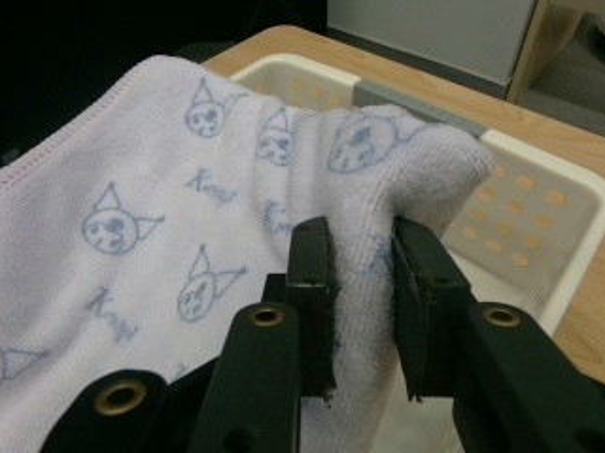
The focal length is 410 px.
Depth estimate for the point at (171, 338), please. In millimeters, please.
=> 114 millimetres
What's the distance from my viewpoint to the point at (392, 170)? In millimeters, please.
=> 93 millimetres
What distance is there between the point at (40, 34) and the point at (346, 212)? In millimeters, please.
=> 985 millimetres
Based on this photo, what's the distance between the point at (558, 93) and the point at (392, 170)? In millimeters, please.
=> 1529 millimetres
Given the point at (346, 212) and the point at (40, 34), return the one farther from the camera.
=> the point at (40, 34)
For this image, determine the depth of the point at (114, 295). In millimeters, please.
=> 136 millimetres
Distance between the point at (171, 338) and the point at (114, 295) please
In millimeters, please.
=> 34 millimetres
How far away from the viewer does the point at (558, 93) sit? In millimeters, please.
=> 1307 millimetres
